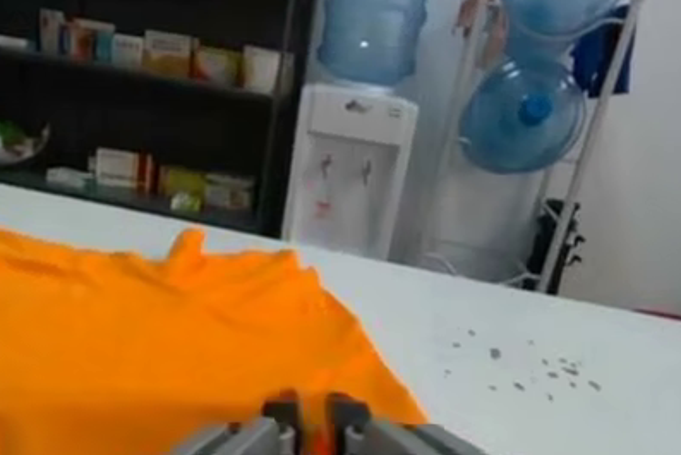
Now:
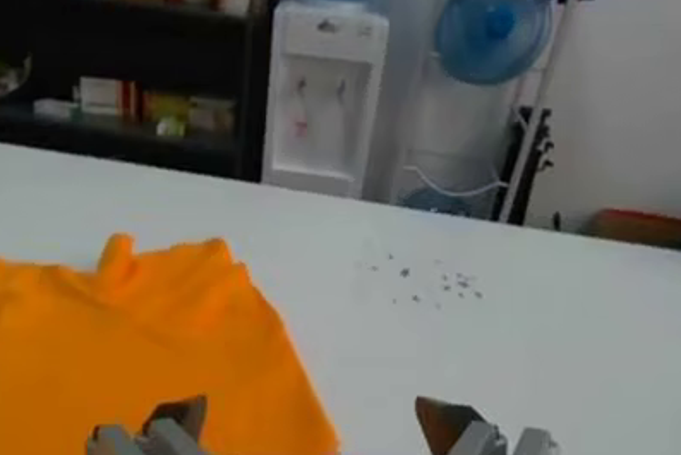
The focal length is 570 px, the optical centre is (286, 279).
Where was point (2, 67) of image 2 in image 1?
[19, 135]
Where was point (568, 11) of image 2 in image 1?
[602, 104]
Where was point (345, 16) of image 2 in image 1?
[374, 97]
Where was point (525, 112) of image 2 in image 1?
[556, 205]
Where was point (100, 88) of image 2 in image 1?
[116, 160]
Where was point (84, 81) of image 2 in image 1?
[101, 152]
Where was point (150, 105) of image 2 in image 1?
[165, 180]
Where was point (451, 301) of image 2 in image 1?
[564, 391]
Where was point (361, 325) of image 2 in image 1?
[457, 417]
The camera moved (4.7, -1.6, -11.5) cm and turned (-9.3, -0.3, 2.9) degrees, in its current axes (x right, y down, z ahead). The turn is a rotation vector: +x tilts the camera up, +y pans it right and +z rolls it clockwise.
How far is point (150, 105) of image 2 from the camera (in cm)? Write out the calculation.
Same point in image 1: (165, 180)
Lens distortion: small
Corrected for the turn = (165, 180) rotated by (9.3, 0.3, -2.9) degrees = (156, 88)
Shift in y = 88 - 105 = -17 px
Pixels from centre = 88 - 279 = -191 px
Depth = (focal length * move down - pixels from centre * move ahead) / shift = (570 * (-1.6) - (-191) * (-11.5)) / (-17) = (-912 - 2196.5) / (-17) = -3108.5 / (-17) = 182.9 cm
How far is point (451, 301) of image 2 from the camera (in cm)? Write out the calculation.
Same point in image 1: (564, 391)
Lens distortion: small
Corrected for the turn = (564, 391) rotated by (9.3, 0.3, -2.9) degrees = (566, 283)
Shift in x = 566 - 451 = 115 px
Pixels from centre = 566 - 286 = 280 px
Depth = (focal length * move right - pixels from centre * move ahead) / shift = (570 * 4.7 - 280 * (-11.5)) / 115 = (2679 - (-3220)) / 115 = 5899 / 115 = 51.3 cm
